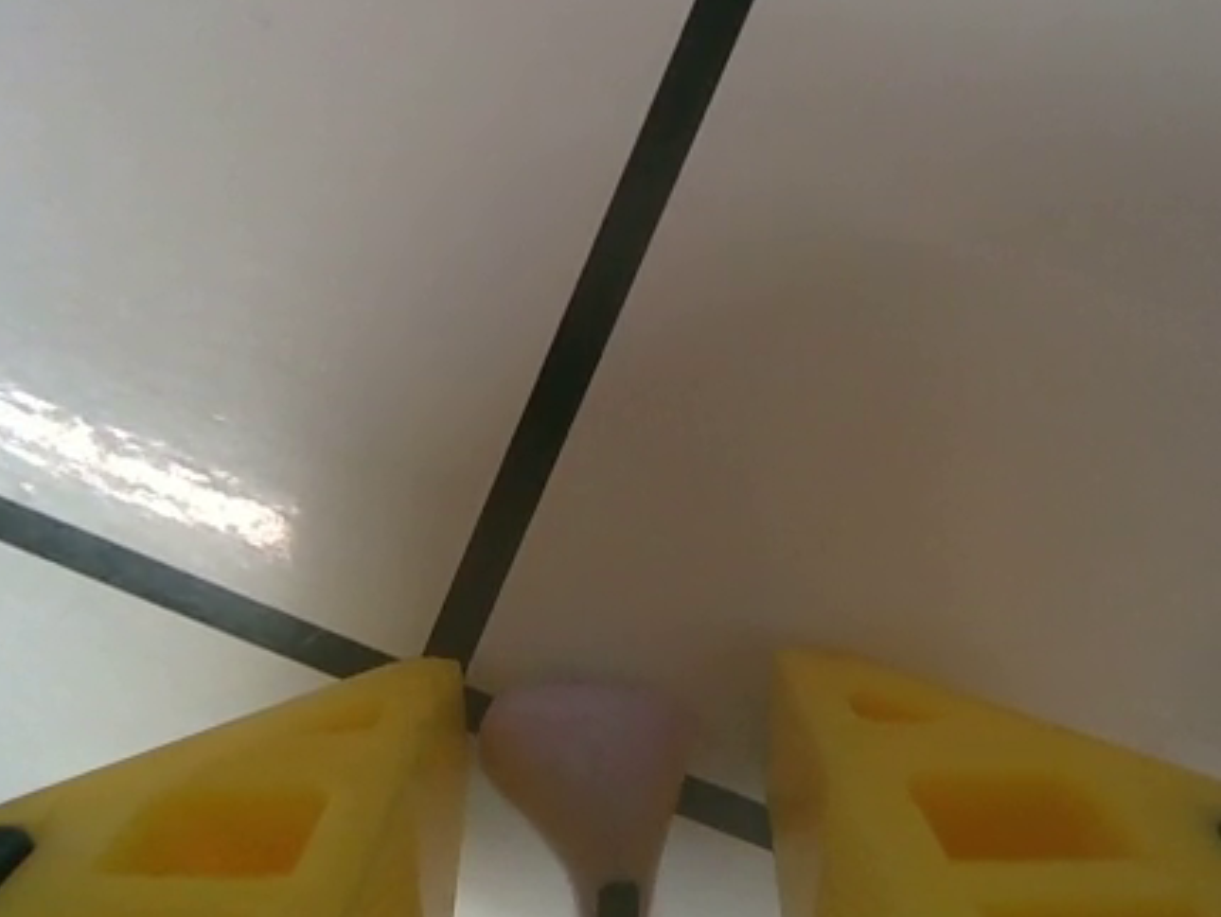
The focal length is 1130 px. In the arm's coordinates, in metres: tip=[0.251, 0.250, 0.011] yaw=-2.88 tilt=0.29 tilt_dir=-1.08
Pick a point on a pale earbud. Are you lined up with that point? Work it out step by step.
Pale earbud: pixel (580, 742)
Where the gripper would land: (614, 712)
Offset right in the picture ≈ -0.003 m
Offset up in the picture ≈ 0.001 m
Picture right, in the arm's axes = (cos(yaw), sin(yaw)) = (cos(-2.88), sin(-2.88)) = (-0.966, -0.259)
Picture up, in the arm's axes = (-sin(yaw), cos(yaw)) = (0.259, -0.966)
Move = offset right × picture right + offset up × picture up = -0.003 × (-0.966, -0.259) + 0.001 × (0.259, -0.966) = (0.003, 0.000) m
Goal = tip + move = (0.251, 0.250) + (0.003, 0.000) = (0.254, 0.250) m
Length of the move = √(0.003² + 0.000²) = 0.003 m
Lined up (within 0.02 m)? 0.003 < 0.02, so yes
